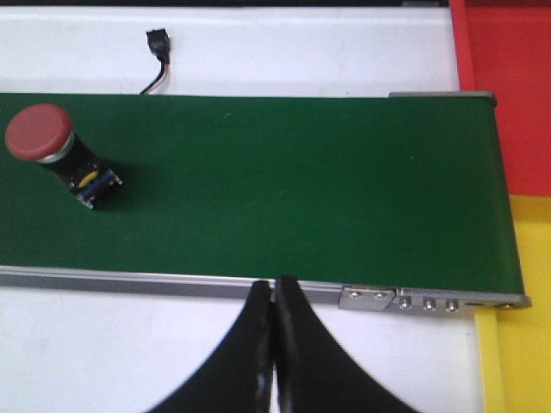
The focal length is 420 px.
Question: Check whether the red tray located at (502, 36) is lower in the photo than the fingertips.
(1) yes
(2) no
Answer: (2)

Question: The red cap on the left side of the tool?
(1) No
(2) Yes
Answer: (2)

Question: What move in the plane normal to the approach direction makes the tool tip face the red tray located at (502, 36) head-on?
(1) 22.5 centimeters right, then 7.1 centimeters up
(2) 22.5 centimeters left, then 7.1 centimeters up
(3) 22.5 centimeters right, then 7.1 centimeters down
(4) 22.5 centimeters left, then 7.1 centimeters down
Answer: (1)

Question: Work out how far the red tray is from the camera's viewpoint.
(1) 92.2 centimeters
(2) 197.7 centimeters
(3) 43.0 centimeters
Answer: (3)

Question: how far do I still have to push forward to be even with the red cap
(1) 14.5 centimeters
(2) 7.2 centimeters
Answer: (1)

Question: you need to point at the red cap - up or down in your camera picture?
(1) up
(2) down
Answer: (1)

